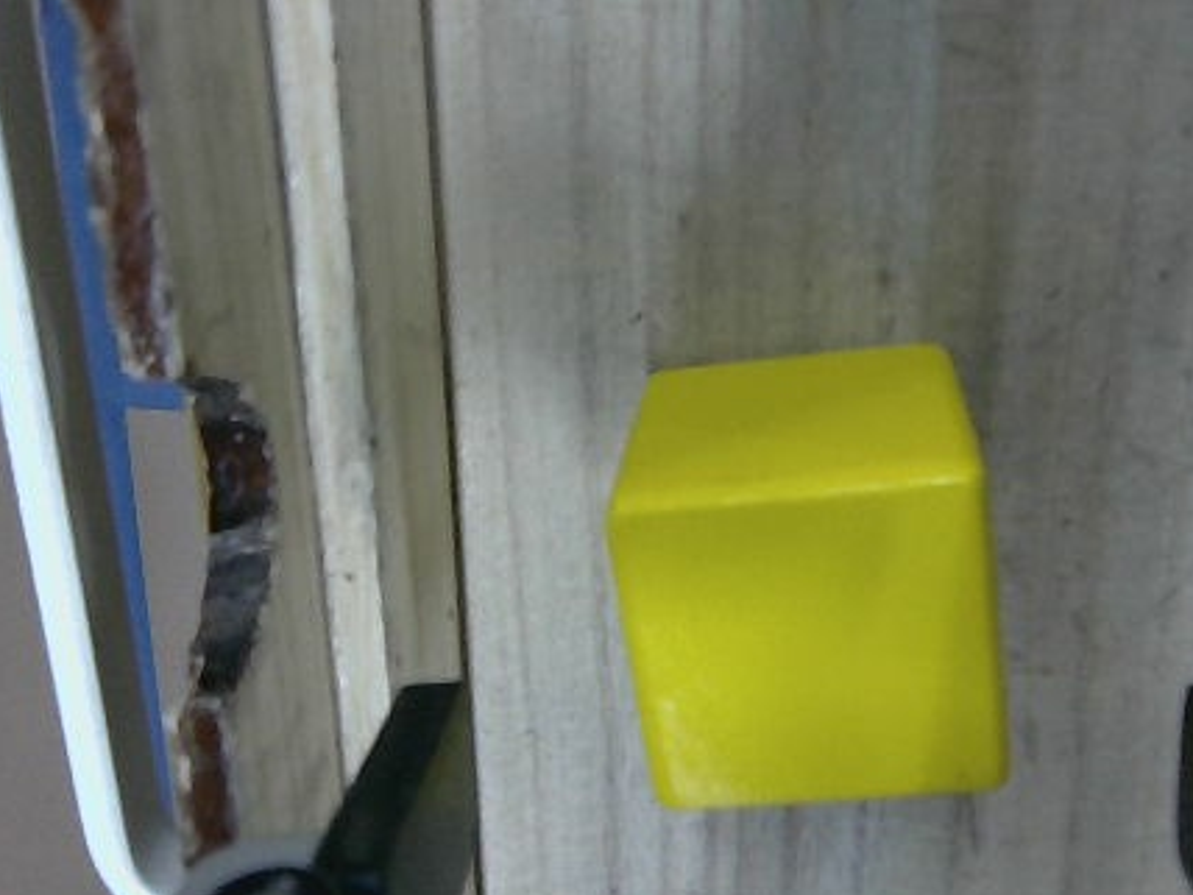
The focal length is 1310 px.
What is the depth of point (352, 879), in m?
0.11
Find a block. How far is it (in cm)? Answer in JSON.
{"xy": [812, 575], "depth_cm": 17.0}
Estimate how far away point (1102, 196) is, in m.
0.21
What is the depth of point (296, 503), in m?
0.18
